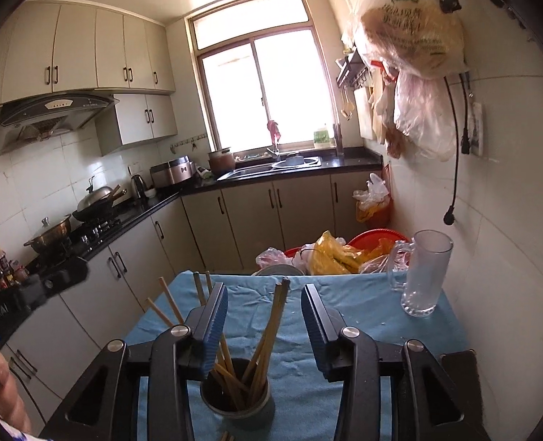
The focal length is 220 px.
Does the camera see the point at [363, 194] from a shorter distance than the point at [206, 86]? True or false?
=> true
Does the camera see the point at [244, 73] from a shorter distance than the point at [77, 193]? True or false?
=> false
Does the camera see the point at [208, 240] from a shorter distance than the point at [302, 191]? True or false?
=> false
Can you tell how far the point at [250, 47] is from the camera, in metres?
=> about 1.58 metres
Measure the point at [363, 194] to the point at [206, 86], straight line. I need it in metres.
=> about 1.75 metres
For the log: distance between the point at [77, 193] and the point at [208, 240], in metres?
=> about 1.13 metres
